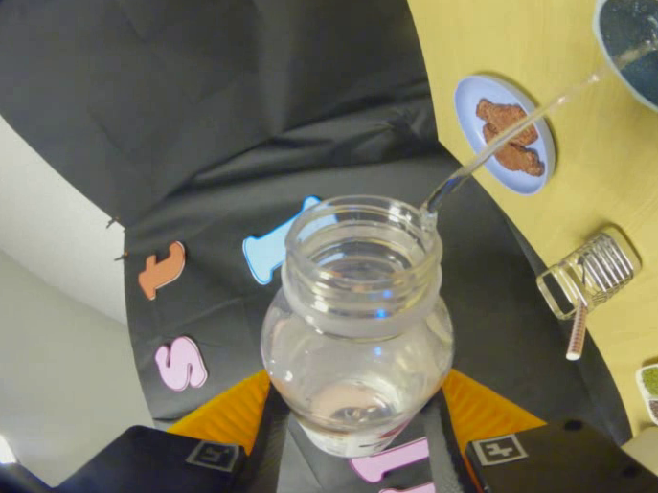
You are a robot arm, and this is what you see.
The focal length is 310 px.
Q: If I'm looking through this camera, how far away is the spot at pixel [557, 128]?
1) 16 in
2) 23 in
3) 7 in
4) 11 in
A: 4
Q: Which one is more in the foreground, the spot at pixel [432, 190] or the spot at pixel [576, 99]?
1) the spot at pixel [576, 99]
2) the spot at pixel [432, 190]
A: 1
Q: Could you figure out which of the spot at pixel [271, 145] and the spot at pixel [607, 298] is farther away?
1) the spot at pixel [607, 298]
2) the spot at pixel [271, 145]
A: 2
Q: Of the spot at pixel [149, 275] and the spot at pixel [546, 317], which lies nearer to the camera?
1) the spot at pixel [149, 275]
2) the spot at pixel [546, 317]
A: 2
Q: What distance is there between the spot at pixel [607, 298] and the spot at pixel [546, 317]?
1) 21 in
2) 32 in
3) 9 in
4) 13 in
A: 4
